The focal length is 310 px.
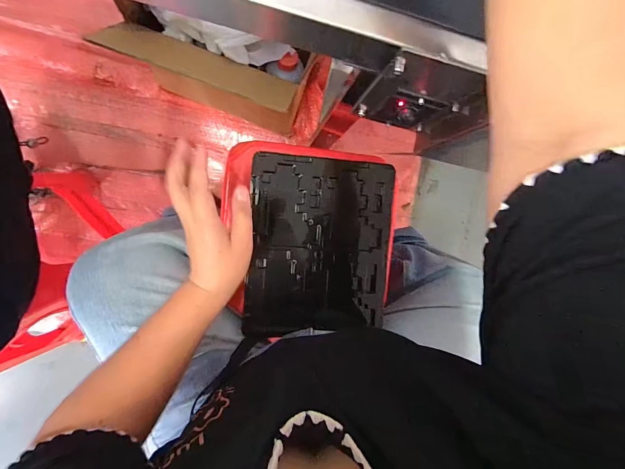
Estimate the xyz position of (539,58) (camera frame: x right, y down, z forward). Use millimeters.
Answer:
(125, -97, 173)

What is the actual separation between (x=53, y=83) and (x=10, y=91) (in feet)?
0.36

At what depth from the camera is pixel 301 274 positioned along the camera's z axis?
1.589 feet

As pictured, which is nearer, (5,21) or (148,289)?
(148,289)

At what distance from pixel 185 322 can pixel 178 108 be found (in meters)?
0.79

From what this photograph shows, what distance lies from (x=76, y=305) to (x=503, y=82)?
0.53 meters

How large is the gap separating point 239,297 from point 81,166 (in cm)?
74.3

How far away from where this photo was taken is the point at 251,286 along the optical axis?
1.555ft

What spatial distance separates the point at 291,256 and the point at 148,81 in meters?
0.70

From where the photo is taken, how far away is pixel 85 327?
41.8 centimetres

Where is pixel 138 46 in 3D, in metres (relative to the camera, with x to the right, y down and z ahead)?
(-0.318, -0.344, 0.577)

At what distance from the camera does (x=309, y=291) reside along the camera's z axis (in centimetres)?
48.4

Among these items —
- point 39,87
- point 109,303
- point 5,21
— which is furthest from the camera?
point 39,87

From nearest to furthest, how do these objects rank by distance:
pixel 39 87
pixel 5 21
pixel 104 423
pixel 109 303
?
pixel 104 423
pixel 109 303
pixel 5 21
pixel 39 87

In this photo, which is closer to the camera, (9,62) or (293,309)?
(293,309)

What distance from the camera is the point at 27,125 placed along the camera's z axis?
872mm

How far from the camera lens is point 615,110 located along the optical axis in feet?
0.53

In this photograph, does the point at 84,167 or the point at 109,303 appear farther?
the point at 84,167

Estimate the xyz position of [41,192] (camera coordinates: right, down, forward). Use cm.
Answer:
(-76.4, -11.8, 88.6)

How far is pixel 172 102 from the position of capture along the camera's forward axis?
87.7cm

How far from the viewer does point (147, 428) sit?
302 millimetres

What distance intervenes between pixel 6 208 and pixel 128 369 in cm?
37.1

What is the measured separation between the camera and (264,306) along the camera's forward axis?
0.48 metres
